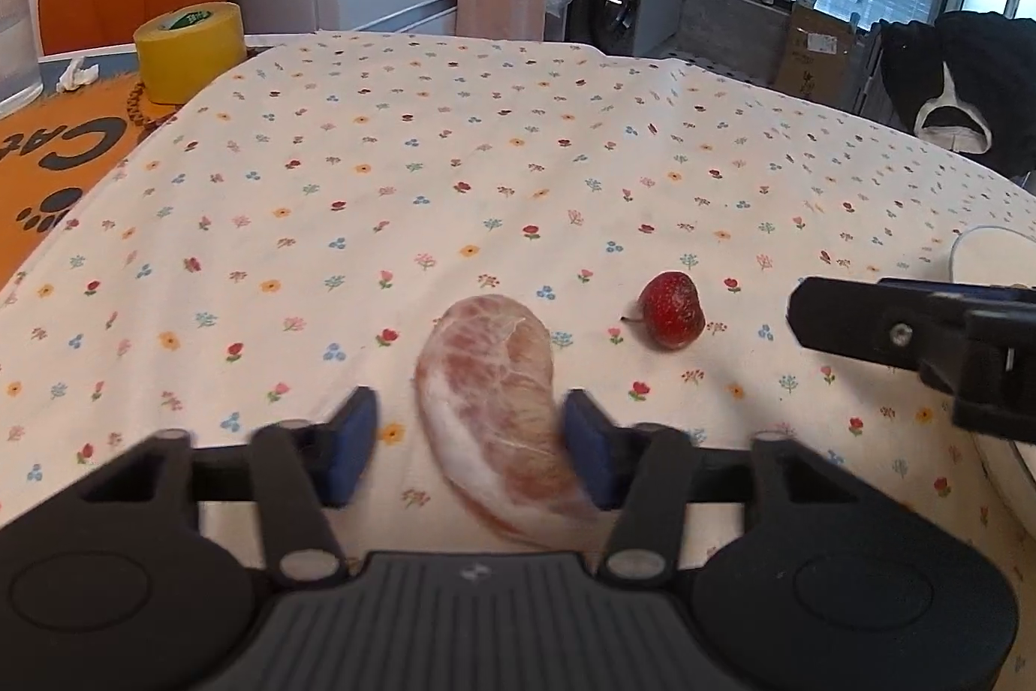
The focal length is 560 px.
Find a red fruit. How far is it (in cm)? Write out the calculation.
Pixel: (668, 304)
Opposite edges: (661, 274), (681, 347)
Size in the image = √((681 - 661)² + (347 - 274)²) = 76 px
Actual size ≈ 2.6 cm
Depth = focal length × actual size / size in the image = 560 × 2.6 / 76 = 19.2 cm
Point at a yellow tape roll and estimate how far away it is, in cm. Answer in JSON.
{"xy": [197, 43], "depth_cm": 31.6}
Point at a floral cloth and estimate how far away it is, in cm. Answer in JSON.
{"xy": [272, 257], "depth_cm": 21.7}
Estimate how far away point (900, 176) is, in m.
0.306
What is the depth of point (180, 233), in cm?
20.6
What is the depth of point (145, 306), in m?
0.178
